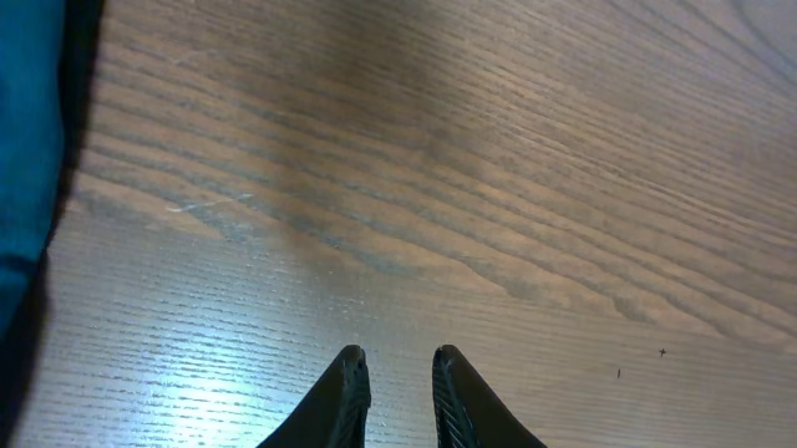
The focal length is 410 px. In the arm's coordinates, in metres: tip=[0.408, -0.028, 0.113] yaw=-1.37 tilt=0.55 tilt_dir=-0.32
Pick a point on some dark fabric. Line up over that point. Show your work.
Dark fabric: pixel (37, 29)
Spot straight below the gripper: (331, 291)
Error right in the image ≈ -0.117 m
Error up in the image ≈ 0.107 m
Image right, in the arm's axes = (cos(yaw), sin(yaw)) = (cos(-1.37), sin(-1.37)) = (0.199, -0.980)
Image up, in the arm's axes = (-sin(yaw), cos(yaw)) = (0.980, 0.199)
Move = error right × image right + error up × image up = -0.117 × (0.199, -0.980) + 0.107 × (0.980, 0.199) = (0.082, 0.136) m
Target = tip + move = (0.408, -0.028) + (0.082, 0.136) = (0.490, 0.108) m
Distance to move = √(0.082² + 0.136²) = 0.159 m
Lined up before moving (within 0.02 m)? 0.159 ≥ 0.02, so no
